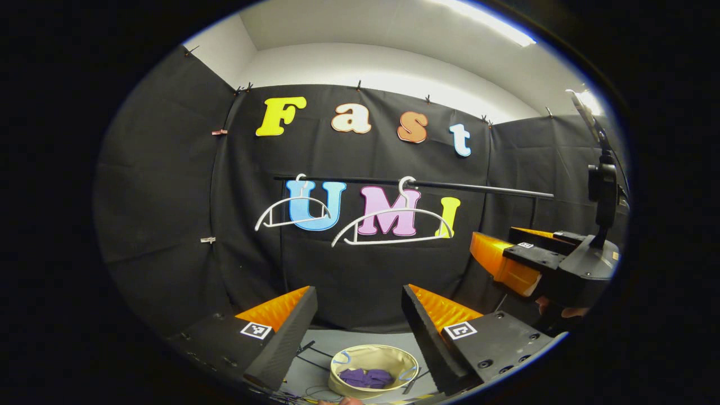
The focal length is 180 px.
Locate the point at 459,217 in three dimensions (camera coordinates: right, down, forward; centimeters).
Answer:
(65.3, 8.7, 104.5)

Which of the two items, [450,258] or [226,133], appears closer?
[226,133]

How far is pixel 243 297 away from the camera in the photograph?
910mm

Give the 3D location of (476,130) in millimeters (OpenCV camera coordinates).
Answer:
(863, -628, 1014)

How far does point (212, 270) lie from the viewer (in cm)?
77.5

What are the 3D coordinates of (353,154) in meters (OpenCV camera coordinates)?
(-0.033, -0.328, 0.988)

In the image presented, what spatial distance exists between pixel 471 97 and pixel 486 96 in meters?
0.227

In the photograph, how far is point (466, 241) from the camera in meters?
1.072

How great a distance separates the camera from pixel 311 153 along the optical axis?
3.141 feet

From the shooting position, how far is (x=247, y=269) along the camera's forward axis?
944 mm

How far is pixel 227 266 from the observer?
87.5 centimetres

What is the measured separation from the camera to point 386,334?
1.007 m

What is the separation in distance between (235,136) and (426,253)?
4.851ft

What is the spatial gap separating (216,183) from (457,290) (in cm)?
189.1

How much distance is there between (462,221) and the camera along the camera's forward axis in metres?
1.051

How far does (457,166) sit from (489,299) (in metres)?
1.113

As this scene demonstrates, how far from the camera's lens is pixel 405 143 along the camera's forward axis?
1.007m

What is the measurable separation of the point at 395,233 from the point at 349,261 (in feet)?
1.060

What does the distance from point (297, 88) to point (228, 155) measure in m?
0.672
